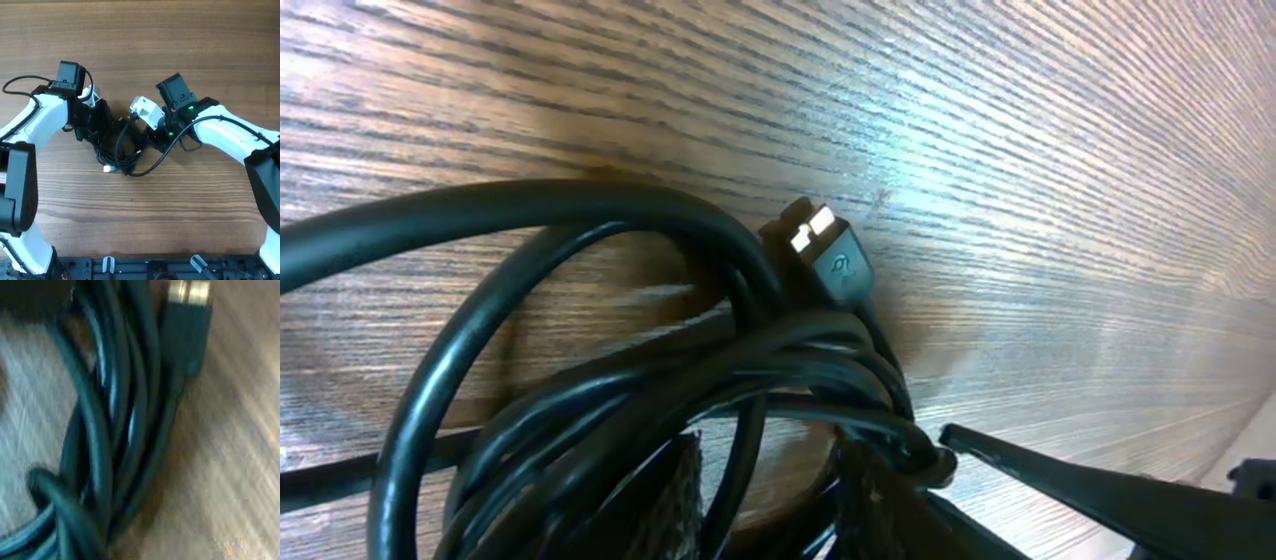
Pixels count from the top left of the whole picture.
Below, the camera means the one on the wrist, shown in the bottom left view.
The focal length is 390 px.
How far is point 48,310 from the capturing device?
0.079 meters

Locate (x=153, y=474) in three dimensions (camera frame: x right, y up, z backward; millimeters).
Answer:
(3, -16, -109)

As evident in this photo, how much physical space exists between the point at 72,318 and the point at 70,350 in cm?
2.2

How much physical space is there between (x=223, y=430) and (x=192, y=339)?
0.028 meters

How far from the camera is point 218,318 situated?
0.123 meters

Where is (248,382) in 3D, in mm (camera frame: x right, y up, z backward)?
(31, 11, -119)

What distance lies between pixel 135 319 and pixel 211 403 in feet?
0.110

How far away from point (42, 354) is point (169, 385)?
4.5 cm

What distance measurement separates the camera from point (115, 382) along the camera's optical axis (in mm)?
103

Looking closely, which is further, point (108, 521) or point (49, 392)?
point (49, 392)

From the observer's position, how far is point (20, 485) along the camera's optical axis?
121 mm

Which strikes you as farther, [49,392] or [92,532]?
[49,392]

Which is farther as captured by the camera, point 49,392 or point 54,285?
point 49,392

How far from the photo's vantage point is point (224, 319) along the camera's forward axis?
0.403 ft

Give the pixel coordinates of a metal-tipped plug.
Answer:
(188,292)

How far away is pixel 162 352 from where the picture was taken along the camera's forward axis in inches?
4.45

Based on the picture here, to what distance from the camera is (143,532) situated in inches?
4.53

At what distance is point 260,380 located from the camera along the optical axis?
119 mm
